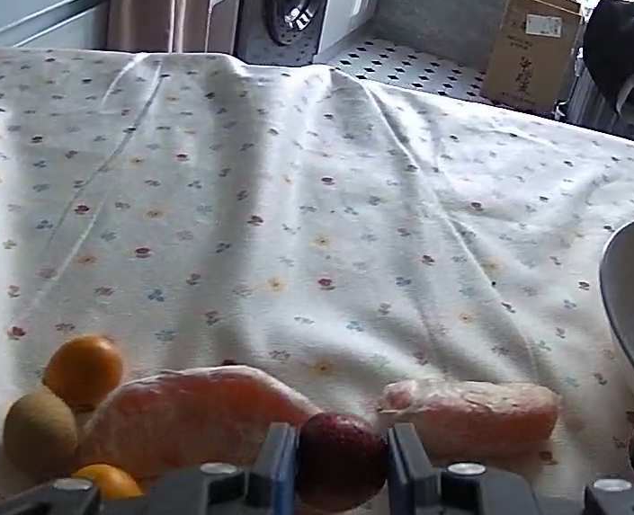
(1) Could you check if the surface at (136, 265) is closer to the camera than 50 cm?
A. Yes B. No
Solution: A
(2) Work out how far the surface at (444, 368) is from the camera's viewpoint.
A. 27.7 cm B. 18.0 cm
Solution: A
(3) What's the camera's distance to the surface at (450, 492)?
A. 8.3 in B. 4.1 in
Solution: B
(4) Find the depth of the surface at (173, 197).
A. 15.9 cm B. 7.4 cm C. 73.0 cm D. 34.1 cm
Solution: D
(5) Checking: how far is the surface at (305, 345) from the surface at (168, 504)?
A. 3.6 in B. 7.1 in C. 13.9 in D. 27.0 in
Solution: B
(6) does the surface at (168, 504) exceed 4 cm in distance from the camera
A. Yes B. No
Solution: A
